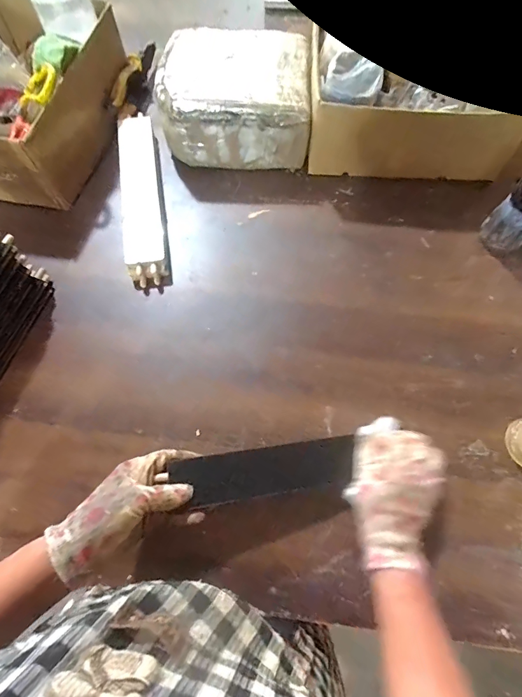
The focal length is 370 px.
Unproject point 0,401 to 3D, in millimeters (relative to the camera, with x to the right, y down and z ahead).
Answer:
(-349, 70, 497)

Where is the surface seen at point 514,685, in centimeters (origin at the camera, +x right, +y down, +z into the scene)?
(69.1, 91.9, 101.3)

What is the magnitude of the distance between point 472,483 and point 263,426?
0.261 metres

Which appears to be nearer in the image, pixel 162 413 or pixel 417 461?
pixel 417 461

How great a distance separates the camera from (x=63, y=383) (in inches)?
18.60

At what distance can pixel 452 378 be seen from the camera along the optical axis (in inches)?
19.39

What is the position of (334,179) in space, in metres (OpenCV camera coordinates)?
(0.119, -0.273, 0.601)

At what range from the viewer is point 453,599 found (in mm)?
398

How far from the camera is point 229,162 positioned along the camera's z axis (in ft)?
1.929

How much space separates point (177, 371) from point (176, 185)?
0.308 m

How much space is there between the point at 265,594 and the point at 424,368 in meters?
0.336

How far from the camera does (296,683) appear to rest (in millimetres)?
256

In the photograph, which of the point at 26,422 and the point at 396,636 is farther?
the point at 26,422

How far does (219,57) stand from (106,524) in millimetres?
644

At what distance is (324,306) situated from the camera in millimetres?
538

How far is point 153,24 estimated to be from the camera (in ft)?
2.124

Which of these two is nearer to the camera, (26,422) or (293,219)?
(26,422)

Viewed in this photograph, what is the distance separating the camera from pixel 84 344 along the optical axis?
0.499 meters

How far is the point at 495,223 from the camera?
53.2 cm

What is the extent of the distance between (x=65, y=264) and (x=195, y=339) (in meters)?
0.233

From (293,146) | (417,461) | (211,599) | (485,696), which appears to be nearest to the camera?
(211,599)

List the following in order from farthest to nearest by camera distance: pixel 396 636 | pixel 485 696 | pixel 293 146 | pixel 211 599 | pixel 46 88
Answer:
pixel 485 696 > pixel 293 146 > pixel 46 88 > pixel 396 636 > pixel 211 599

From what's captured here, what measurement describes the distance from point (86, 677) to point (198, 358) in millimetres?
348
